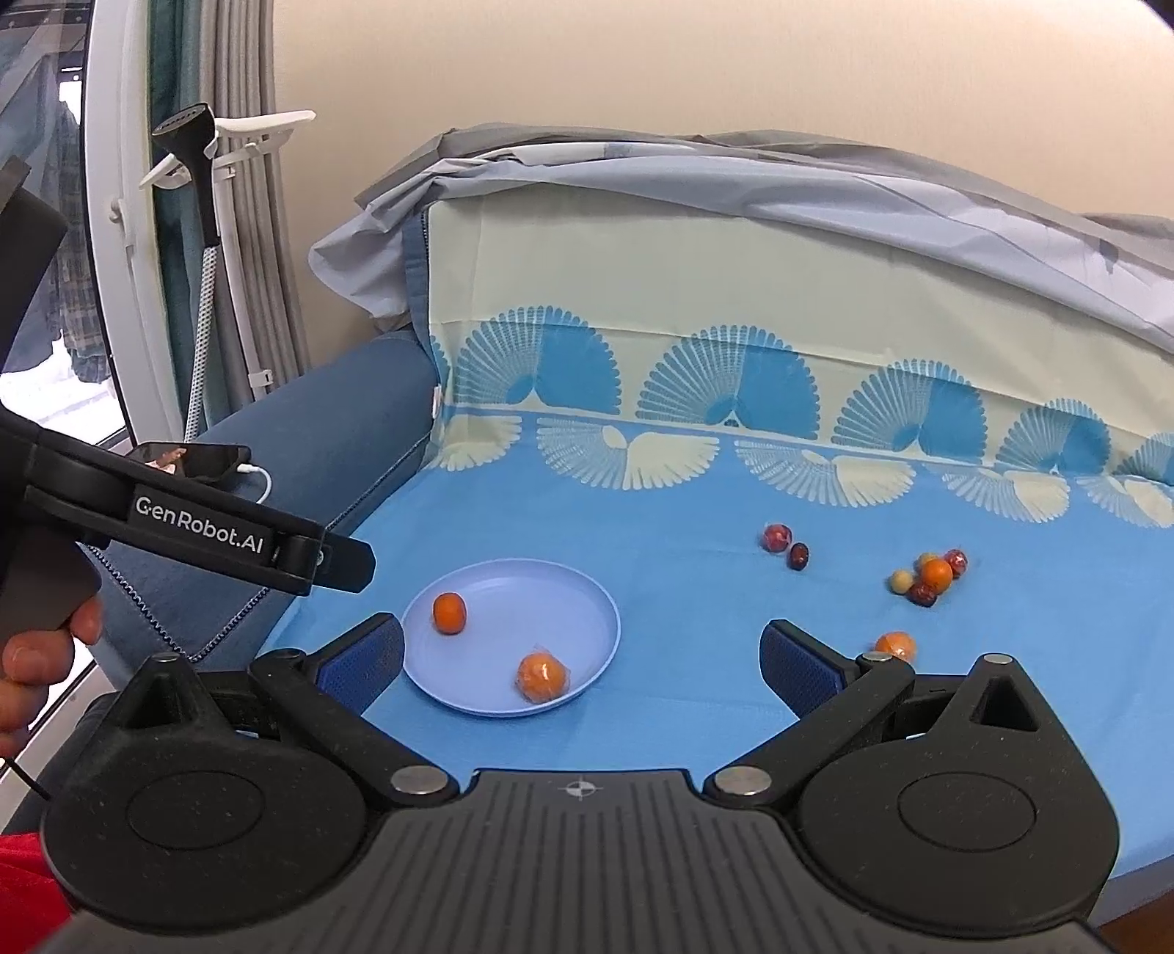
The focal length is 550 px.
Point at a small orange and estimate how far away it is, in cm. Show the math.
Position in the image: (544, 680)
Endpoints: (522, 659), (559, 696)
Size in pixels = sqrt((559 - 522)^2 + (696 - 659)^2) = 52 px
Real size ≈ 4.2 cm
Depth = focal length * real size / size in pixels = 550 * 4.2 / 52 = 44.4 cm
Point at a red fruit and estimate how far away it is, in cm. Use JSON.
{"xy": [776, 538], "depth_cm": 58.4}
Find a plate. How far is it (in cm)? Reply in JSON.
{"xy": [523, 607], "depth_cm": 52.1}
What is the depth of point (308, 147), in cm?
91.5
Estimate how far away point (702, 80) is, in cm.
72.5
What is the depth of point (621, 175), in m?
0.70
